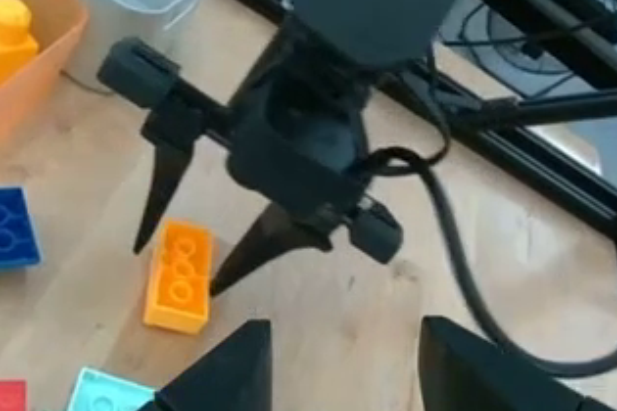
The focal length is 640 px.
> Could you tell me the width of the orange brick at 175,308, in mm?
approximately 34 millimeters
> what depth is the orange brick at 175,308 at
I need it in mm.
approximately 357 millimeters
